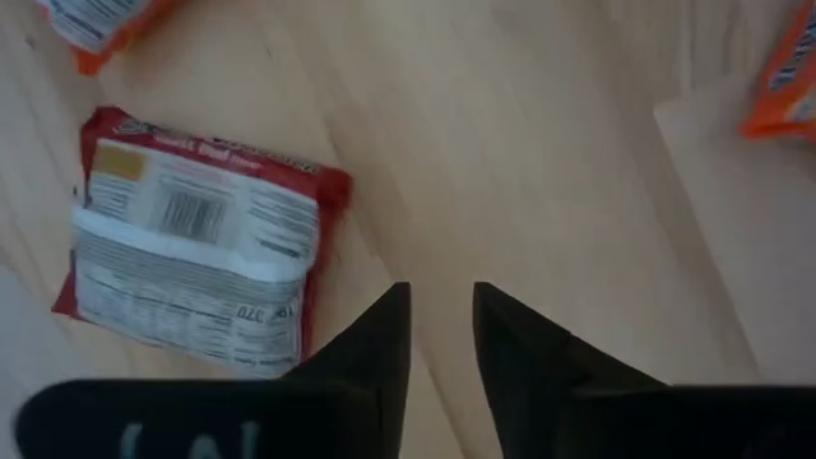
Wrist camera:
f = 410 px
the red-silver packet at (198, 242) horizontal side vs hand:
Left
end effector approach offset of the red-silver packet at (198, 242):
0.083 metres
